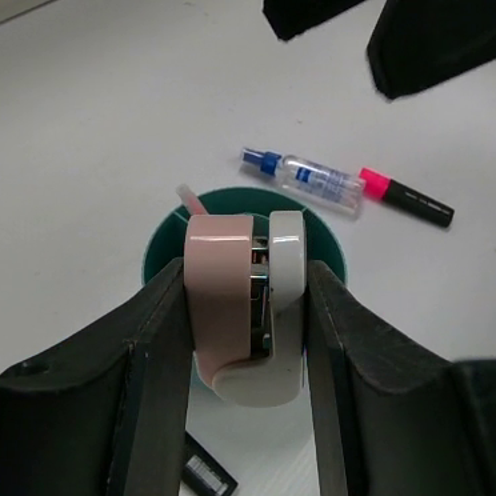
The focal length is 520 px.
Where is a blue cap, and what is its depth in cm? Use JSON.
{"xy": [266, 162], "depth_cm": 53.2}
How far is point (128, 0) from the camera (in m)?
0.707
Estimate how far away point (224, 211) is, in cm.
42.9
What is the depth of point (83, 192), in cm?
51.7
